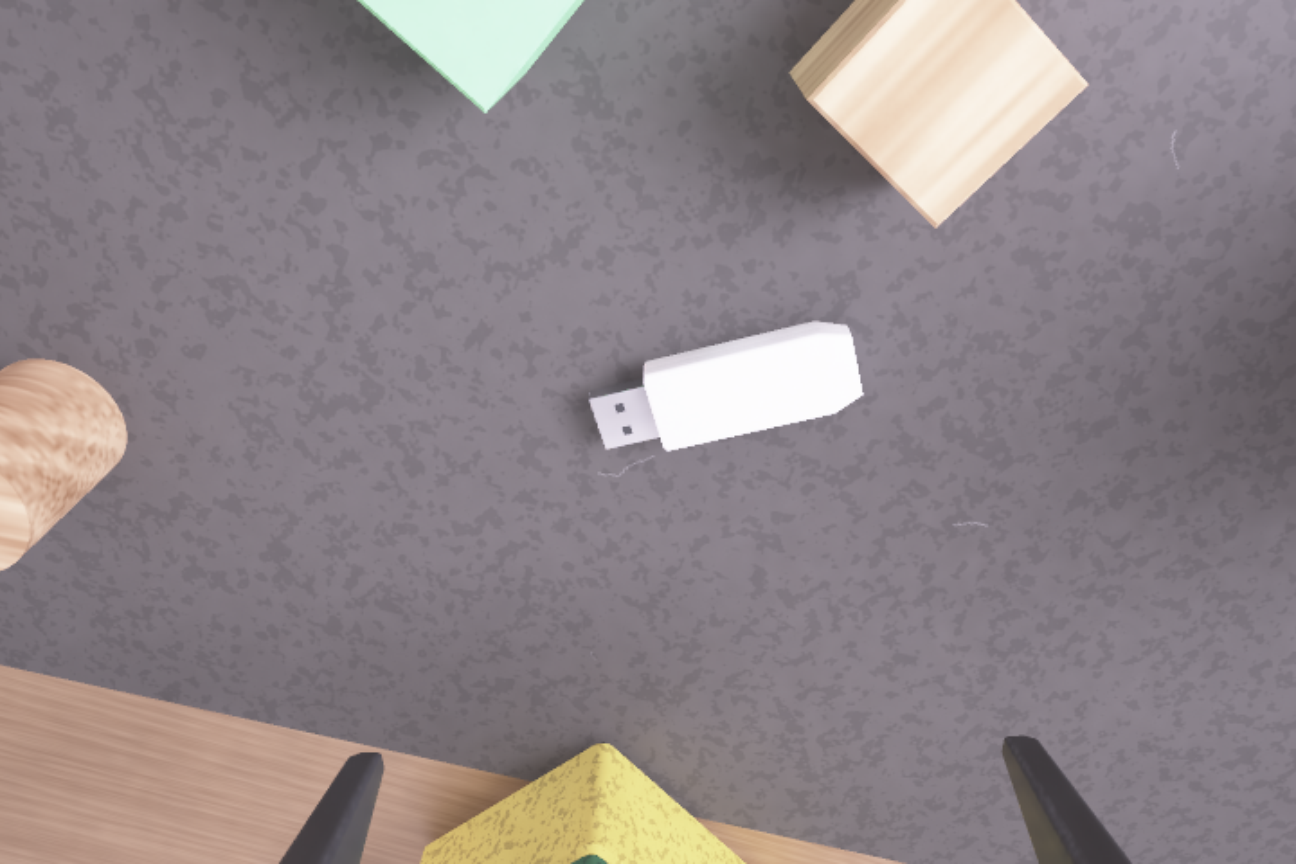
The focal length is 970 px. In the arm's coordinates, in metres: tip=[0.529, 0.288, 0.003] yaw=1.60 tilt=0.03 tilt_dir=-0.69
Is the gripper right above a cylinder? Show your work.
Cylinder: at (2, 465)
Going straight down, the gripper lands at: (689, 538)
Offset right in the image ~ -0.121 m
Offset up in the image ~ 0.042 m
Image right, in the arm's axes = (cos(yaw), sin(yaw)) = (cos(1.60), sin(1.60)) = (-0.029, 1.000)
Image up, in the arm's axes = (-sin(yaw), cos(yaw)) = (-1.000, -0.029)
Move = offset right * image right + offset up * image up = -0.121 * (-0.029, 1.000) + 0.042 * (-1.000, -0.029) = (-0.038, -0.122) m
Goal = tip + move = (0.529, 0.288) + (-0.038, -0.122) = (0.491, 0.166) m
Distance to move = sqrt((-0.038)**2 + (-0.122)**2) = 0.128 m
Lined up (within 0.02 m)? 0.128 >= 0.02, so no
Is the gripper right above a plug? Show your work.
Plug: at (733, 387)
Going straight down, the gripper lands at: (689, 538)
Offset right in the image ~ 0.010 m
Offset up in the image ~ 0.041 m
Image right, in the arm's axes = (cos(yaw), sin(yaw)) = (cos(1.60), sin(1.60)) = (-0.029, 1.000)
Image up, in the arm's axes = (-sin(yaw), cos(yaw)) = (-1.000, -0.029)
Move = offset right * image right + offset up * image up = 0.010 * (-0.029, 1.000) + 0.041 * (-1.000, -0.029) = (-0.041, 0.009) m
Goal = tip + move = (0.529, 0.288) + (-0.041, 0.009) = (0.488, 0.297) m
Distance to move = sqrt((-0.041)**2 + 0.009**2) = 0.042 m
Lined up (within 0.02 m)? 0.042 >= 0.02, so no
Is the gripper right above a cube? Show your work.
Cube: at (936, 90)
Going straight down, the gripper lands at: (689, 538)
Offset right in the image ~ 0.040 m
Offset up in the image ~ 0.098 m
Image right, in the arm's axes = (cos(yaw), sin(yaw)) = (cos(1.60), sin(1.60)) = (-0.029, 1.000)
Image up, in the arm's axes = (-sin(yaw), cos(yaw)) = (-1.000, -0.029)
Move = offset right * image right + offset up * image up = 0.040 * (-0.029, 1.000) + 0.098 * (-1.000, -0.029) = (-0.099, 0.037) m
Goal = tip + move = (0.529, 0.288) + (-0.099, 0.037) = (0.430, 0.325) m
Distance to move = sqrt((-0.099)**2 + 0.037**2) = 0.106 m
Lined up (within 0.02 m)? 0.106 >= 0.02, so no
